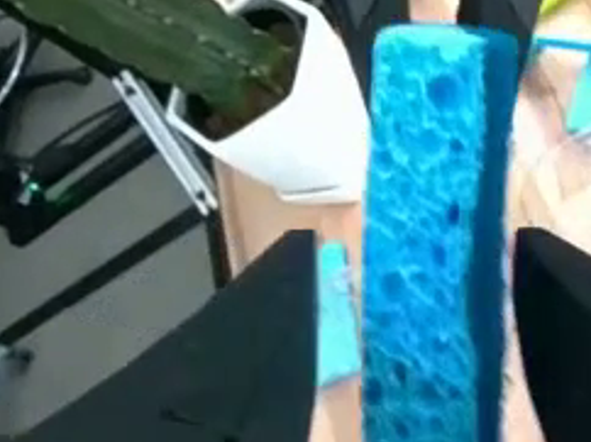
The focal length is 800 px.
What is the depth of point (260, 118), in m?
0.59
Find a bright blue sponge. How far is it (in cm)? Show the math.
Location: (445, 67)
Edge pixels: (364, 299), (501, 305)
Size in pixels = sqrt((501 - 364)^2 + (305 - 299)^2) = 137 px
True size ≈ 1.5 cm
Distance from the camera = focal length * true size / size in pixels = 800 * 1.5 / 137 = 8.8 cm
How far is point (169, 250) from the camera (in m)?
2.07
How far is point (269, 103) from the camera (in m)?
0.59
